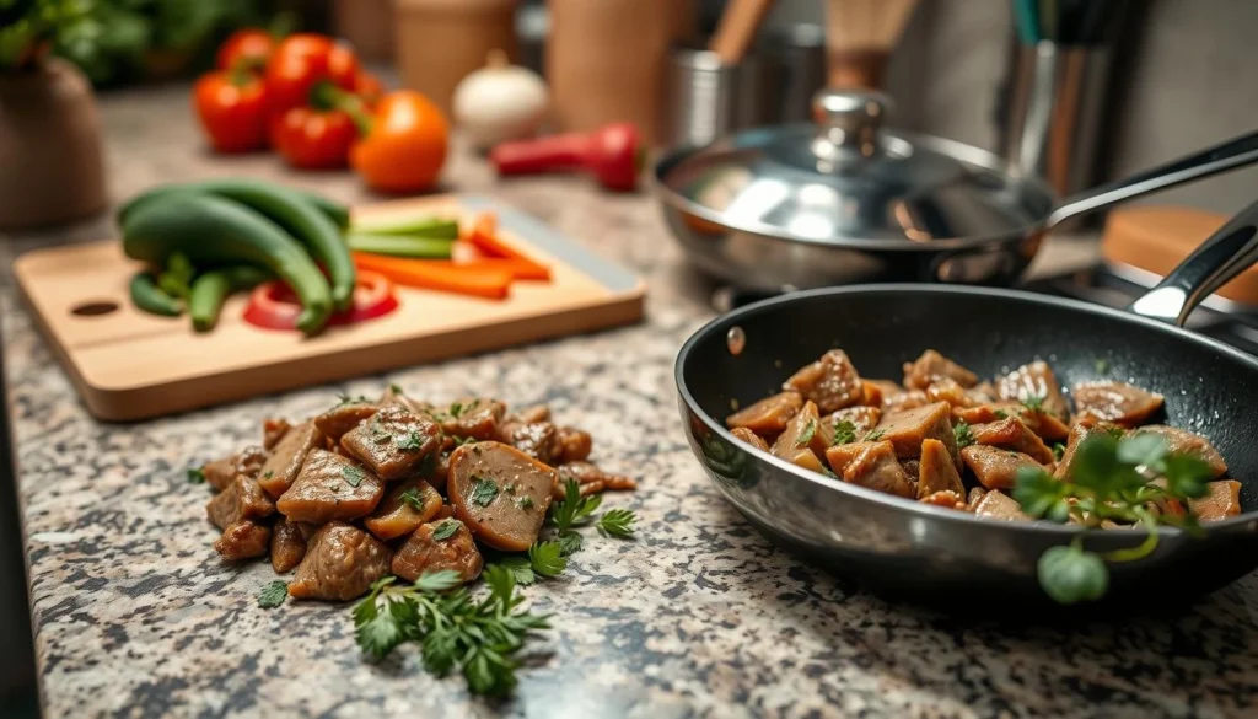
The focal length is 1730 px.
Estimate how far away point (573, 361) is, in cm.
97.5
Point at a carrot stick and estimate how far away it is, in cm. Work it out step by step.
Location: (439, 274)
Endpoints: (354, 261), (510, 288)
Apparent span = √((510 − 354)² + (288 − 261)²) = 158 px
Actual span ≈ 9.4 cm
Depth = focal length × actual span ÷ apparent span = 1730 × 9.4 ÷ 158 = 102.9 cm
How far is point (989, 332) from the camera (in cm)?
86.8
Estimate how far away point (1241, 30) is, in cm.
102.9
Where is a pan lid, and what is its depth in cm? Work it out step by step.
Location: (851, 181)
Endpoints: (660, 168), (1052, 196)
Apparent span = √((1052 − 660)² + (196 − 168)²) = 393 px
Actual span ≈ 22.5 cm
Depth = focal length × actual span ÷ apparent span = 1730 × 22.5 ÷ 393 = 99.0 cm
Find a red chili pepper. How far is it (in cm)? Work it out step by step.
Location: (578, 155)
Endpoints: (489, 155), (640, 155)
Apparent span = 640 − 489 = 151 px
Actual span ≈ 11.2 cm
Depth = focal length × actual span ÷ apparent span = 1730 × 11.2 ÷ 151 = 128.3 cm
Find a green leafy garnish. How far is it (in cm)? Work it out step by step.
Location: (452, 627)
Endpoints: (354, 610), (547, 627)
Apparent span = √((547 − 354)² + (627 − 610)²) = 194 px
Actual span ≈ 8.1 cm
Depth = focal length × actual span ÷ apparent span = 1730 × 8.1 ÷ 194 = 72.2 cm
